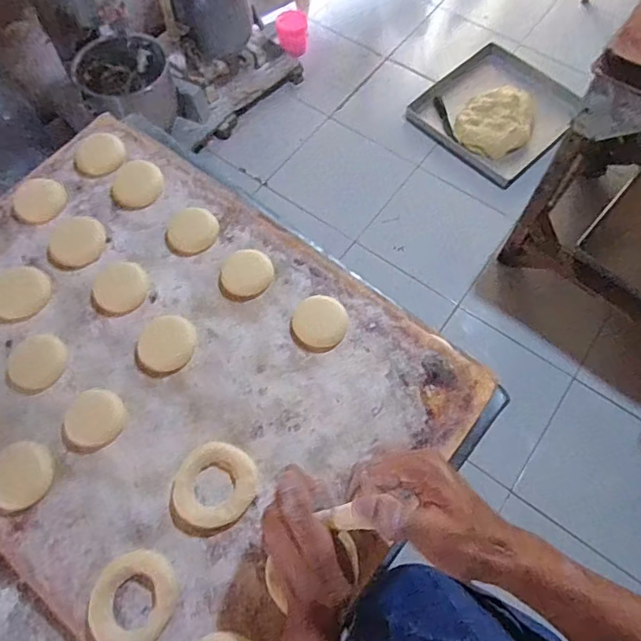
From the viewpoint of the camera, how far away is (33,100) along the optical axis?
68.40 inches

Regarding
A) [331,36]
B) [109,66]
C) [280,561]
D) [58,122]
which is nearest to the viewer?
[280,561]

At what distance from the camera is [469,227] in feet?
5.510

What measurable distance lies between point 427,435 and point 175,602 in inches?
10.89

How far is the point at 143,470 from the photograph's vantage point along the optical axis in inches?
19.21

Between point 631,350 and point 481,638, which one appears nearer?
point 481,638

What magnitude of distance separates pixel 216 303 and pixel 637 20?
104.3 centimetres

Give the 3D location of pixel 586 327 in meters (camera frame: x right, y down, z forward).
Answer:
(0.782, 0.022, 1.464)

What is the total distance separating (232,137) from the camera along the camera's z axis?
6.280ft

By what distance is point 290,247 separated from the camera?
58.7 cm

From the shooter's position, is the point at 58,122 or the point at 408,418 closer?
the point at 408,418

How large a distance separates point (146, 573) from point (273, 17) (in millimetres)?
2191

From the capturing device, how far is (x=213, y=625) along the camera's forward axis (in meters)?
0.440

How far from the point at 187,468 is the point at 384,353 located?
0.230 m

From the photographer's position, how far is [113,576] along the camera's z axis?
0.447m

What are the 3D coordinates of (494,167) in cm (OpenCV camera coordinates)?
(62.4, -55.0, 178.7)

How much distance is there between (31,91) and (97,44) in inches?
13.27

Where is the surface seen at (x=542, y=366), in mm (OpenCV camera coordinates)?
(651, 135, 1461)

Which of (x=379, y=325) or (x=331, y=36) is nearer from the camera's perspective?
(x=379, y=325)

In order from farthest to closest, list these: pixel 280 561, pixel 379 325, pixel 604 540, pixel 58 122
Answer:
pixel 58 122, pixel 604 540, pixel 379 325, pixel 280 561

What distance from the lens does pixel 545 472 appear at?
4.462ft

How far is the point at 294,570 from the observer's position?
37.4 centimetres

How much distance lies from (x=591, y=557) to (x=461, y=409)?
110.6 cm
